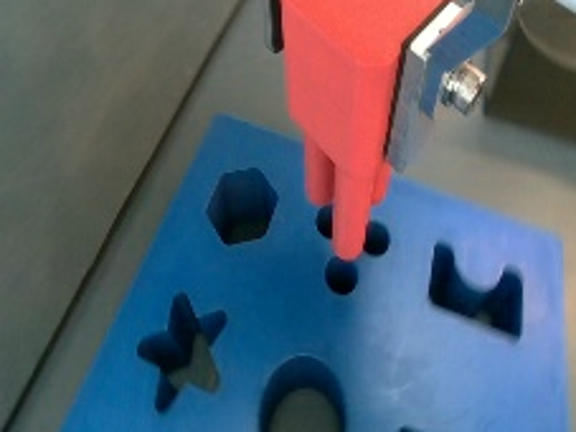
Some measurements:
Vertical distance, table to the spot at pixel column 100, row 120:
39 mm
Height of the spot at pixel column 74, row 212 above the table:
27 mm
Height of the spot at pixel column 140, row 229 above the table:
0 mm
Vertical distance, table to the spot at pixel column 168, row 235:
50 mm
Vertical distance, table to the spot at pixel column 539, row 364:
49 mm
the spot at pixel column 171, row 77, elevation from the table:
17 mm
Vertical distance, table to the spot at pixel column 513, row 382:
50 mm
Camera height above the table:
254 mm
